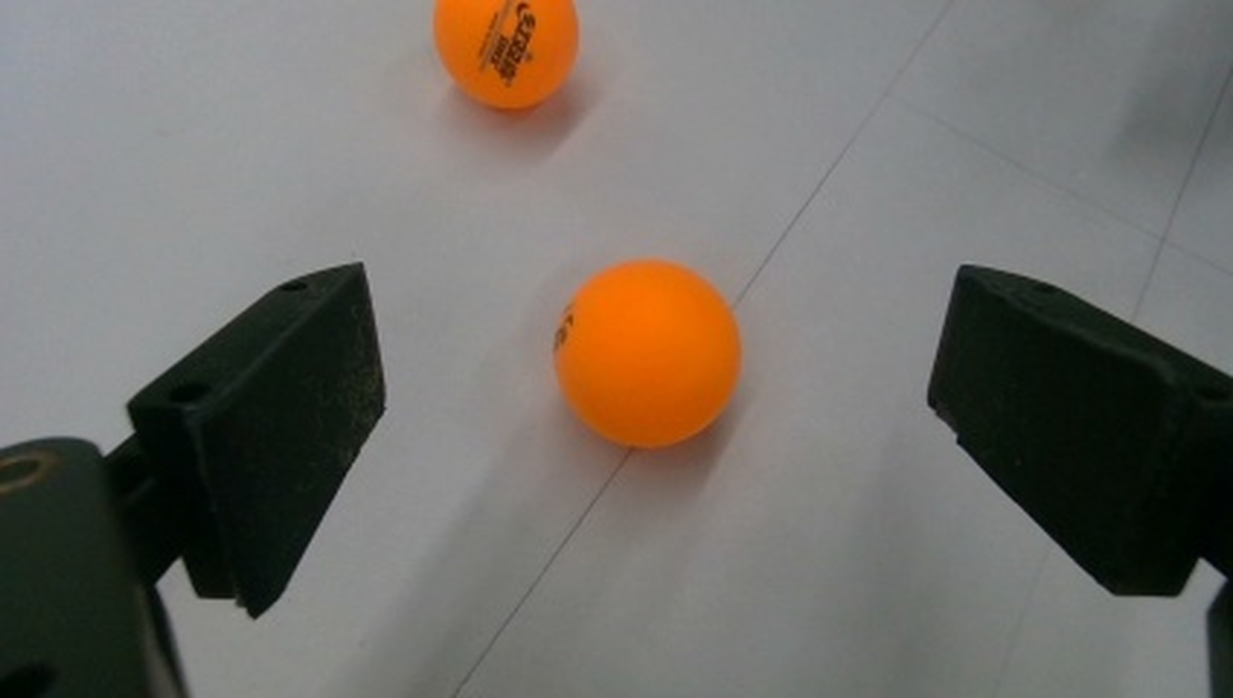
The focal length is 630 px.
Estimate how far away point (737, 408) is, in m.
0.15
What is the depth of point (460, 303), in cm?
16.1
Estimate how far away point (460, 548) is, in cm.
13.6
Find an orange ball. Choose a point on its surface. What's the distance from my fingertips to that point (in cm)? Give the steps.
Where the fingertips would meet: pixel (643, 321), depth ≈ 10.8 cm
Orange ball: pixel (649, 333), depth ≈ 12.0 cm
Ahead = object depth − fingertip depth = 12.0 − 10.8 = 1.2 cm
Right of the fingertips ≈ 0.2 cm
Down from the fingertips ≈ 0.2 cm
Distance = √(ahead² + right² + down²) = √(1.2² + 0.2² + 0.2²) = 1.2 cm
